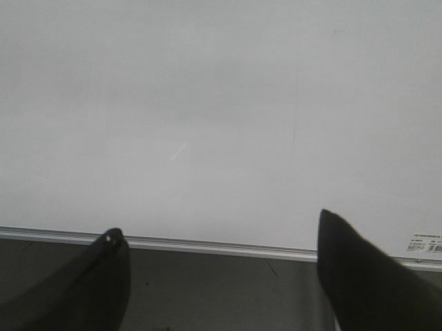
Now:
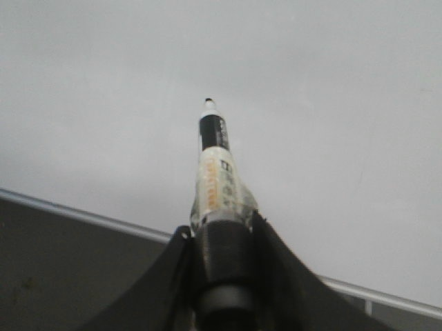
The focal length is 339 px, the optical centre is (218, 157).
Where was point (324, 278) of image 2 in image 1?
[279, 250]
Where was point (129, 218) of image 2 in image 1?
[60, 226]
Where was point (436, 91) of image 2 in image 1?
[349, 26]
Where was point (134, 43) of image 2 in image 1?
[23, 16]
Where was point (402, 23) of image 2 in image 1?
out of view
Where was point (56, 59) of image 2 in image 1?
out of view
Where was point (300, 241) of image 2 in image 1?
[248, 214]
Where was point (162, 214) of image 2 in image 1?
[96, 214]
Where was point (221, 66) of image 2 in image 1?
[126, 30]
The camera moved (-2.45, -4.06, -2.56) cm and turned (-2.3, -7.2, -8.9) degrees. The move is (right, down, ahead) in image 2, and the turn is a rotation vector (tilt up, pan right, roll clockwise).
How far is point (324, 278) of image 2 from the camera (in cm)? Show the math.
In image 1: (279, 250)
Lens distortion: small
Without the rotation = (279, 250) rotated by (2.3, 7.2, 8.9) degrees = (309, 250)
Shift in y = 250 − 278 = -28 px
Pixels from centre = 250 − 157 = 93 px
Depth = (focal length × move down − pixels from centre × move ahead) ÷ shift = (339 × (-4.06) − 93 × (-2.56)) ÷ (-28) = (-1376.34 − (-238.08)) ÷ (-28) = -1138.26 ÷ (-28) = 40.7 cm
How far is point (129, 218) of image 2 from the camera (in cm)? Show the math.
In image 1: (60, 226)
Lens distortion: small
Without the rotation = (60, 226) rotated by (2.3, 7.2, 8.9) degrees = (103, 188)
Shift in y = 188 − 218 = -30 px
Pixels from centre = 188 − 157 = 31 px
Depth = (focal length × move down − pixels from centre × move ahead) ÷ shift = (339 × (-4.06) − 31 × (-2.56)) ÷ (-30) = (-1376.34 − (-79.36)) ÷ (-30) = -1296.98 ÷ (-30) = 43.2 cm
